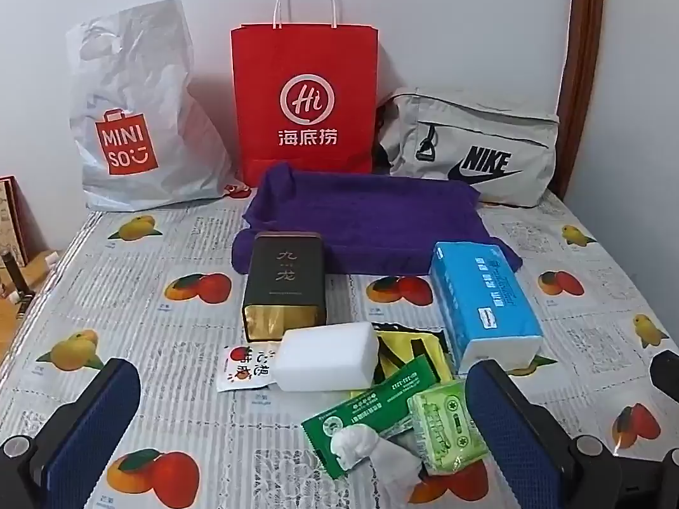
**Which would the camera see as farther away: the green wipes packet at column 449, row 442 or the blue tissue pack?**
The blue tissue pack

**Could a parallel gripper set to 20 millimeters close around the white sponge?**
No

**How far back from the lens is the white sponge?**
297 millimeters

